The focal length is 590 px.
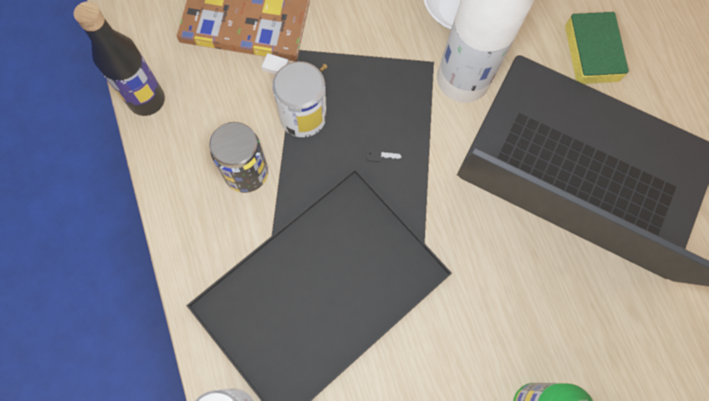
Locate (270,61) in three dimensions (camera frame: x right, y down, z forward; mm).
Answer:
(-135, -224, 945)

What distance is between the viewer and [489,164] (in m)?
0.70

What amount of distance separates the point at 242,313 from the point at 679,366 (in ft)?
2.05

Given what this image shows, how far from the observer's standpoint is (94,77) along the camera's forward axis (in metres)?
1.64

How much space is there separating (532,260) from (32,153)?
52.76 inches

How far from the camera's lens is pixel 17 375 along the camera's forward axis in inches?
55.37

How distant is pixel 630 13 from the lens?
100.4 cm

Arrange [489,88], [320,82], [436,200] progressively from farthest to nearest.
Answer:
[489,88]
[436,200]
[320,82]

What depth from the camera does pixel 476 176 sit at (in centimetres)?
82.6

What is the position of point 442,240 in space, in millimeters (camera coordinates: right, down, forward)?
(132, 59, 880)

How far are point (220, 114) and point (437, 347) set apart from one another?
48.8cm

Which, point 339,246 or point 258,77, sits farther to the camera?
point 258,77

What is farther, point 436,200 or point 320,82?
point 436,200

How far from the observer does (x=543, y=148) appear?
0.92 metres

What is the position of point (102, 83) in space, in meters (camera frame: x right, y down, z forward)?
(-0.701, -0.324, 1.634)

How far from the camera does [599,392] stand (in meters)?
0.82

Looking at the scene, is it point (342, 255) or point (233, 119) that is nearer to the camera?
point (342, 255)

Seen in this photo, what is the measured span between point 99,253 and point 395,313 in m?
0.96

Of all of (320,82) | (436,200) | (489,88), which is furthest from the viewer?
(489,88)

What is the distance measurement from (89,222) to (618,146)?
4.127ft

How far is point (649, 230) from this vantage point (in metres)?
0.88

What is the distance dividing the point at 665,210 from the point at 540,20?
371 mm

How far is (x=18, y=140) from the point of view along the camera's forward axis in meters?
1.58
